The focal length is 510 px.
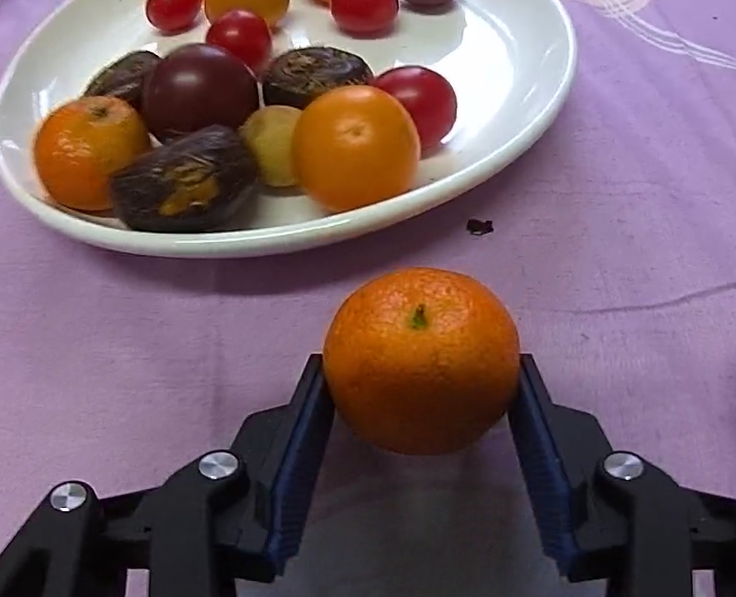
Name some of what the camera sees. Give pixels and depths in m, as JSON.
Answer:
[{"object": "mandarin", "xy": [423, 360], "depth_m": 0.099}]

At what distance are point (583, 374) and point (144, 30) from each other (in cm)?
25.9

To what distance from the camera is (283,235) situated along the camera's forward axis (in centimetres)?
12.3

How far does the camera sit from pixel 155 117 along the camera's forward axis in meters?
0.152

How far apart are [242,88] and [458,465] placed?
0.438 ft

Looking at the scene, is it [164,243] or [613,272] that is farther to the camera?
[613,272]

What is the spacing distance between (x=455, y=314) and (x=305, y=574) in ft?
0.254

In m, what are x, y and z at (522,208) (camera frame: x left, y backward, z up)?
(-0.054, -0.172, 0.031)

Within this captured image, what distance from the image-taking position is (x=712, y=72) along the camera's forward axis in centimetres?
21.2

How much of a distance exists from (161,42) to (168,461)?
0.656 feet

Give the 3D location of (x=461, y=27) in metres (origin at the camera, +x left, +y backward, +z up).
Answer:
(-0.043, -0.220, 0.131)

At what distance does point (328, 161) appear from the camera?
0.131m

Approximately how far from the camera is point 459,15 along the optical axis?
0.224 m

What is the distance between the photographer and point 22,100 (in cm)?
17.5

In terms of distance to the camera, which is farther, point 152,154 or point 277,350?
point 277,350

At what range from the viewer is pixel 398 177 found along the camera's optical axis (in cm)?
13.5

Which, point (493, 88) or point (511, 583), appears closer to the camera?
point (511, 583)

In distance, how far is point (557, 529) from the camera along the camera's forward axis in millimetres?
74
